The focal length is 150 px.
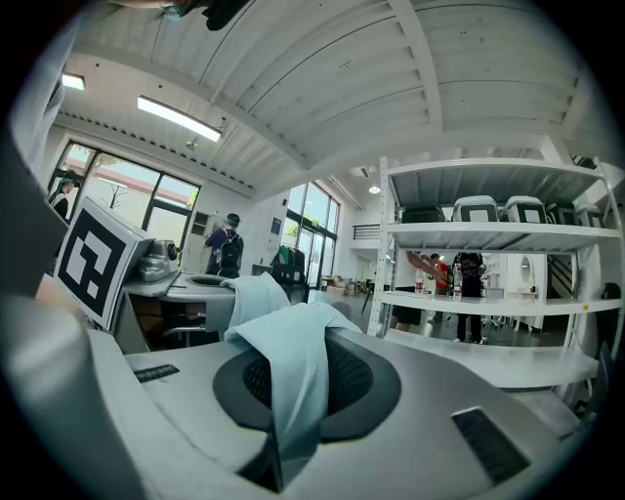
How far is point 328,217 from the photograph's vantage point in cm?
634.9

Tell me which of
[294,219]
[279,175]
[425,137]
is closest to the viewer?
[425,137]

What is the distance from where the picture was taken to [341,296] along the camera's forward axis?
5.375 metres

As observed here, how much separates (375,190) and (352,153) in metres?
5.351

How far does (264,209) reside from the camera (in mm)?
3847

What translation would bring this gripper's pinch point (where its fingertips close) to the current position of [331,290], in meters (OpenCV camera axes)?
(0.792, 1.679, 5.840)

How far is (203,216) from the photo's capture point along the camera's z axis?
2.346 meters

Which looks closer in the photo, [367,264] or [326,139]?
[326,139]

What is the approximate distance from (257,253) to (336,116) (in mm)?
3386

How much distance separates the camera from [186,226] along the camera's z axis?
262.9 cm

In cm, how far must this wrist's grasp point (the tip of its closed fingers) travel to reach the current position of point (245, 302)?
4.8

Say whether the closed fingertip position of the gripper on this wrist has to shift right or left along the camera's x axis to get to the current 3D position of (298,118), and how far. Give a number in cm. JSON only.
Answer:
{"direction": "left", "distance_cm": 17.3}

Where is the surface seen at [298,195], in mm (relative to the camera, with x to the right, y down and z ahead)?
(-509, -1892, 5040)

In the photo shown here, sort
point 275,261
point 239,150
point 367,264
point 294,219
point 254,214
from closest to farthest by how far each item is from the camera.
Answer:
point 239,150, point 254,214, point 275,261, point 294,219, point 367,264

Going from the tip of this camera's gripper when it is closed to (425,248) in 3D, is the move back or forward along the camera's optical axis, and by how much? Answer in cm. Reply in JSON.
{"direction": "forward", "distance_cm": 101.8}

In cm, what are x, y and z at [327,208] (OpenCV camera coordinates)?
(66.0, -178.3, 632.1)

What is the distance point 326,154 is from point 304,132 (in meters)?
0.514

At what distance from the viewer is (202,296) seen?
0.291 ft

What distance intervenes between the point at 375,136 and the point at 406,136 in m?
0.416

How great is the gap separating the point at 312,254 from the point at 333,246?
4.352 feet

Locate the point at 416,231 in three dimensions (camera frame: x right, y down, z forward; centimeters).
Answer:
(58.9, -9.6, 73.1)

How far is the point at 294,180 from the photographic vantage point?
8.190ft

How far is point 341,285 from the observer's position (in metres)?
6.129

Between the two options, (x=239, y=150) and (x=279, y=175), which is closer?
(x=239, y=150)

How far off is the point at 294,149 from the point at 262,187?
58.88 inches

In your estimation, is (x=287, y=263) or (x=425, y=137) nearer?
(x=425, y=137)

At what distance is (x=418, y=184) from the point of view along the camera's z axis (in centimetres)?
93.1
